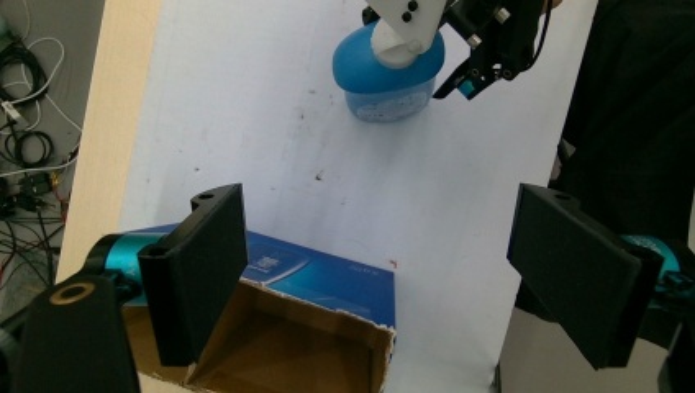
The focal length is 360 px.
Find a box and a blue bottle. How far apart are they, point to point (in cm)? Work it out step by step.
Box: at (302, 338), depth ~ 40.5 cm
Blue bottle: at (387, 92), depth ~ 26.6 cm
Offset in the image plane ~ 25.3 cm
Depth offset = 40.5 - 26.6 = 13.9 cm
Straight-line distance = sqrt(offset in the image plane**2 + depth offset**2) = sqrt(25.3**2 + 13.9**2) = 28.9 cm
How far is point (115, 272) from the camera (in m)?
0.07
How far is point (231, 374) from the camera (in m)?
0.31
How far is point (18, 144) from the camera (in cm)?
120.4
